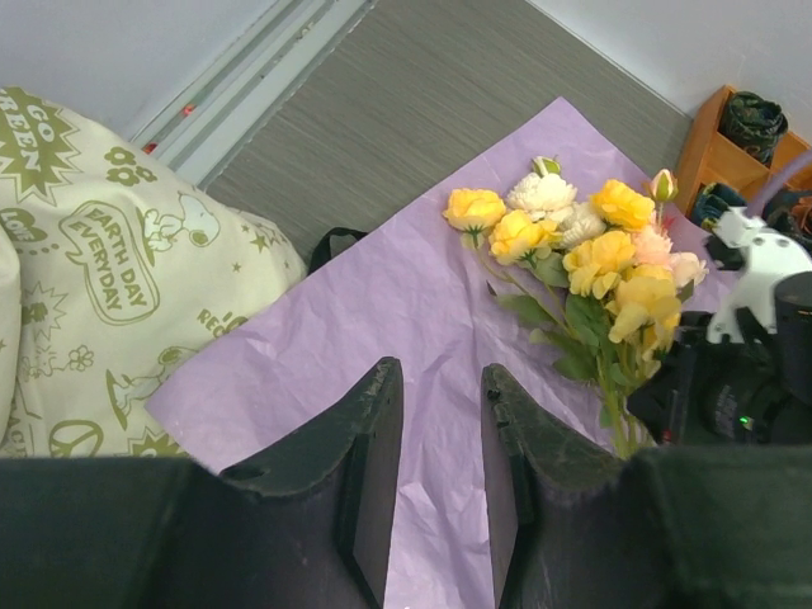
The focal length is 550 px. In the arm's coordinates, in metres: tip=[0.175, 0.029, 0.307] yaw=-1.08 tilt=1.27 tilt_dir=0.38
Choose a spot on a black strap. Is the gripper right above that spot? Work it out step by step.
Black strap: pixel (322, 254)
Where the gripper would land: (305, 470)
Offset right in the image ≈ -0.005 m, after correcting for the viewing angle (in raw pixels, the point is right of the landing spot)
Offset up in the image ≈ 0.163 m
Image right, in the arm's axes = (cos(yaw), sin(yaw)) = (cos(-1.08), sin(-1.08)) = (0.471, -0.882)
Image up, in the arm's axes = (-sin(yaw), cos(yaw)) = (0.882, 0.471)
Move = offset right × image right + offset up × image up = -0.005 × (0.471, -0.882) + 0.163 × (0.882, 0.471) = (0.141, 0.081) m
Goal = tip + move = (0.175, 0.029) + (0.141, 0.081) = (0.316, 0.110) m
Distance to move = √(0.141² + 0.081²) = 0.163 m
Lined up (within 0.02 m)? 0.163 ≥ 0.02, so no
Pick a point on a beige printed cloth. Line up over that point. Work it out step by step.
Beige printed cloth: pixel (86, 269)
Where the gripper would land: (305, 470)
Offset right in the image ≈ -0.143 m
Offset up in the image ≈ 0.097 m
Image right, in the arm's axes = (cos(yaw), sin(yaw)) = (cos(-1.08), sin(-1.08)) = (0.471, -0.882)
Image up, in the arm's axes = (-sin(yaw), cos(yaw)) = (0.882, 0.471)
Move = offset right × image right + offset up × image up = -0.143 × (0.471, -0.882) + 0.097 × (0.882, 0.471) = (0.018, 0.172) m
Goal = tip + move = (0.175, 0.029) + (0.018, 0.172) = (0.193, 0.201) m
Distance to move = √(0.018² + 0.172²) = 0.173 m
Lined up to begin with (within 0.02 m)? 0.173 ≥ 0.02, so no
